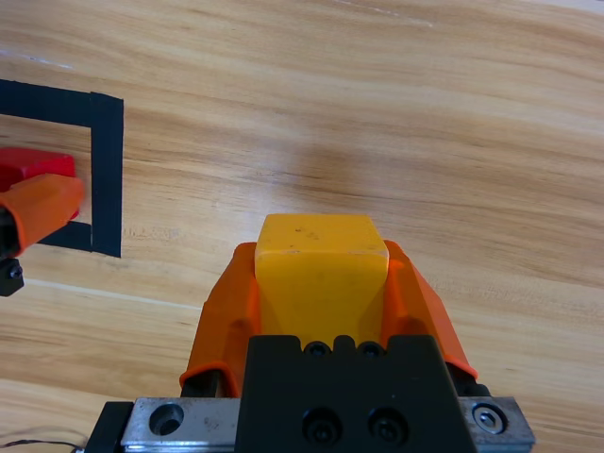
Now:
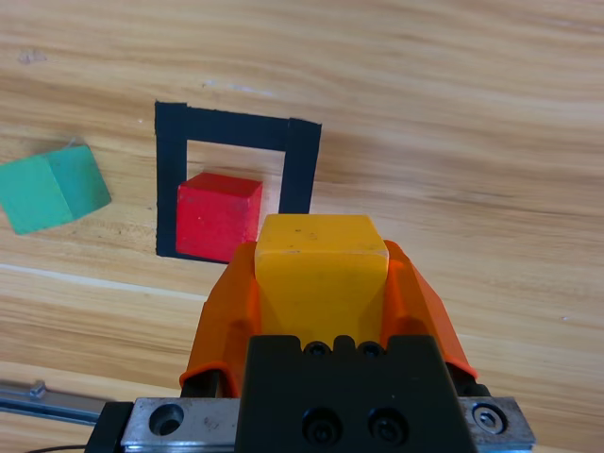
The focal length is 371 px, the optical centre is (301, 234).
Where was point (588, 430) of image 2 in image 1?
hidden
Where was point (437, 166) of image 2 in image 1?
[243, 145]
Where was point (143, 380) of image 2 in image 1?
out of view
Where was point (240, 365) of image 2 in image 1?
on the gripper
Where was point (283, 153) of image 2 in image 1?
[89, 129]
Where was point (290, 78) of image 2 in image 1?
[86, 51]
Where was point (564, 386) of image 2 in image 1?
hidden
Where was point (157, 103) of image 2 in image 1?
out of view
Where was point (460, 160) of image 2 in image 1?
[264, 139]
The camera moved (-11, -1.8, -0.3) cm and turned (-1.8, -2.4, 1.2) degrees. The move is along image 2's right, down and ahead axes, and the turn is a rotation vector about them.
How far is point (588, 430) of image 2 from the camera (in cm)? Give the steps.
Same point in image 1: hidden, so can't triangulate
Depth by eye ≈ 28.5 cm
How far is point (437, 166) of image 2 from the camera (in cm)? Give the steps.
Same point in image 1: (243, 145)
Lens distortion: small
With the camera's turn undone = (243, 145) rotated by (1.8, 2.4, -1.2) degrees = (256, 134)
Parallax in x = 256 − 437 = -181 px
Pixels from centre = 256 − 301 = -45 px
Depth = (focal length × move right − pixels from centre × move ahead) ÷ parallax = (371 × (-11) − (-45) × (-0.3)) ÷ (-181) = (-4081 − 13.5) ÷ (-181) = -4094.5 ÷ (-181) = 22.6 cm
